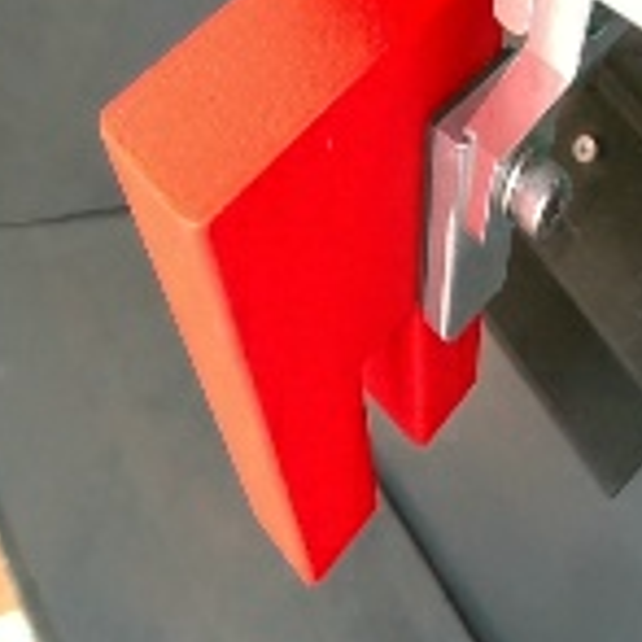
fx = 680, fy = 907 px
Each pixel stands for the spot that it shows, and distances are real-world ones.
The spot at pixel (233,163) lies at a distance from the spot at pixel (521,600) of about 33.3 cm.
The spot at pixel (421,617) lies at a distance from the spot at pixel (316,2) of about 33.6 cm.
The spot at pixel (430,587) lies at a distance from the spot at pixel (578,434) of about 12.9 cm.
